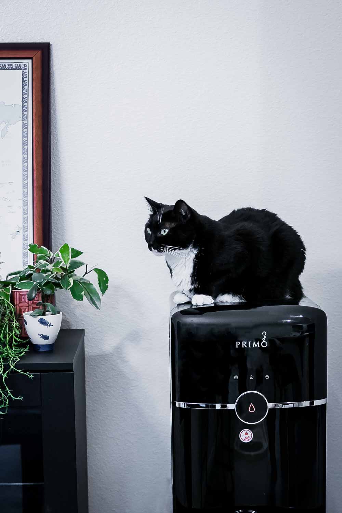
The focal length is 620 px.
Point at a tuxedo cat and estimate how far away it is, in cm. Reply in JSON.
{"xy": [226, 254], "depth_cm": 120.3}
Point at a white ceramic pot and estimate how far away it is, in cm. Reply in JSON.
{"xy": [42, 330], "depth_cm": 126.5}
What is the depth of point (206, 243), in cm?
120.9
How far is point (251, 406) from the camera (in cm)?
111.0
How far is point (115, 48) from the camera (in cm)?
142.9
